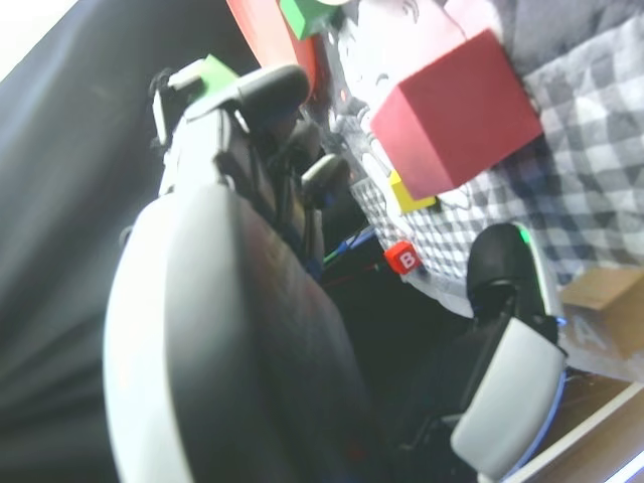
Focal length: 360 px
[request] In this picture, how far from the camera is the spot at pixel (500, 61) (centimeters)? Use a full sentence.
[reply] The depth of the spot at pixel (500, 61) is 10.9 cm.
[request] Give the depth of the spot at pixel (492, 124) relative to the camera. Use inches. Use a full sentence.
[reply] The spot at pixel (492, 124) sits 4.4 in from the camera.
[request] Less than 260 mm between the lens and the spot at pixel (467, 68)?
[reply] Yes.
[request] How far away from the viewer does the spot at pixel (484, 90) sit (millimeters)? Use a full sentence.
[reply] The spot at pixel (484, 90) is at a depth of 110 mm.
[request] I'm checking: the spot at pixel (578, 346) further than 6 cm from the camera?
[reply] Yes.
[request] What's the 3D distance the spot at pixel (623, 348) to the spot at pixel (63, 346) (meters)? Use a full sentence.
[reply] Measured in 3D, the distance from the spot at pixel (623, 348) to the spot at pixel (63, 346) is 0.591 m.
